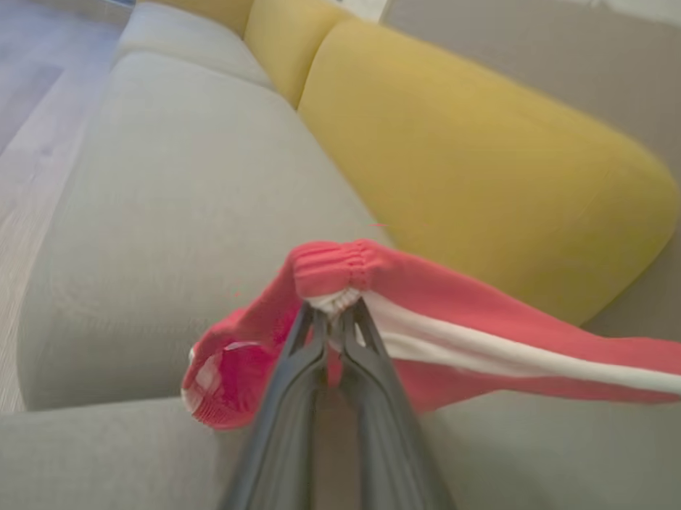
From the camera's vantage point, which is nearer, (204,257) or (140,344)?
(140,344)

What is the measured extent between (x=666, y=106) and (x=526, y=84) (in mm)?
328

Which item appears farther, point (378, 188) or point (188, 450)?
point (378, 188)

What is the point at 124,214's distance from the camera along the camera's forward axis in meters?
0.45

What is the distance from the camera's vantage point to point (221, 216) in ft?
1.67

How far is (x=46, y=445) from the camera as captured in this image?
0.730 feet

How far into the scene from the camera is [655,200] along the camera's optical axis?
0.51 m

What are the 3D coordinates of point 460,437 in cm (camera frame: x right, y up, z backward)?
(11.9, -18.1, -34.2)

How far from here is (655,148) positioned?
2.139 ft

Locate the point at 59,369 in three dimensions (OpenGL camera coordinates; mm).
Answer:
(-286, -116, -340)

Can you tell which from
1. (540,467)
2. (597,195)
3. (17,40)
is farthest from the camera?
(17,40)

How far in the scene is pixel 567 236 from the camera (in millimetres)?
502

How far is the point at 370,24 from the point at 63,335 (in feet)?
3.99

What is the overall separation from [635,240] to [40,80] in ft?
6.80

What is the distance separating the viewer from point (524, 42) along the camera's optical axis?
92.4 cm

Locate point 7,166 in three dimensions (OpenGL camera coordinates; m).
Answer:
(-0.942, 0.252, -0.955)

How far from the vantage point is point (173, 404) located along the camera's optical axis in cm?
28.3

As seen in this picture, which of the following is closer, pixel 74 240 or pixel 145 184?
pixel 74 240

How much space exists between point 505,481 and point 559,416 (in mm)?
160

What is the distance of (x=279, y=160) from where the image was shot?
30.21 inches

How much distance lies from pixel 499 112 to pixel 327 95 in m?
0.66

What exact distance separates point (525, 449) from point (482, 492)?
0.298 feet

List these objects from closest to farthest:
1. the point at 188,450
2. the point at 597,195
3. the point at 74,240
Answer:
the point at 188,450 → the point at 74,240 → the point at 597,195
